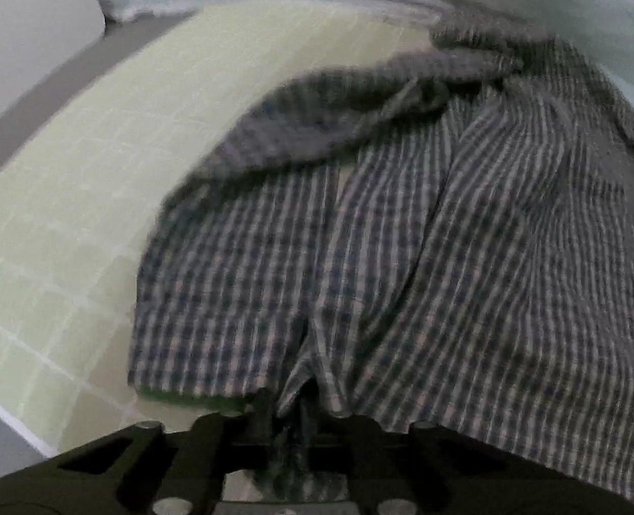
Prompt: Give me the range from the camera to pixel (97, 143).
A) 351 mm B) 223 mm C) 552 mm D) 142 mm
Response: A

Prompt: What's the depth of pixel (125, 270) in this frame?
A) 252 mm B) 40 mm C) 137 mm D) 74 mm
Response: A

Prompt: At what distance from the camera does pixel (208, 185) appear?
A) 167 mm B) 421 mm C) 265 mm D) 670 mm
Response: C

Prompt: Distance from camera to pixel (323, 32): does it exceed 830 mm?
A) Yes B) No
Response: B

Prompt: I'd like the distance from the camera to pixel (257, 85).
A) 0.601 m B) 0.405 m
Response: B

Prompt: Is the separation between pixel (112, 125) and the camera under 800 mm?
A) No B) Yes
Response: B

